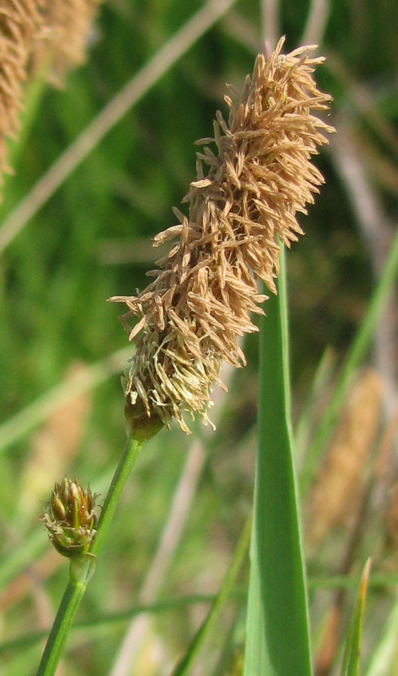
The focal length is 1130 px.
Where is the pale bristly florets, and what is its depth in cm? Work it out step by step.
Location: (227, 238)
Edge pixels: (154, 414), (308, 46)
Size in the image = √((308 − 154)² + (414 − 46)²) = 399 px
True size ≈ 3.1 cm
Distance = focal length × true size / size in the image = 1130 × 3.1 / 399 = 8.8 cm
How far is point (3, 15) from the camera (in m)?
0.109
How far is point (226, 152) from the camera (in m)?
0.089
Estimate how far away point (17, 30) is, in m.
0.109
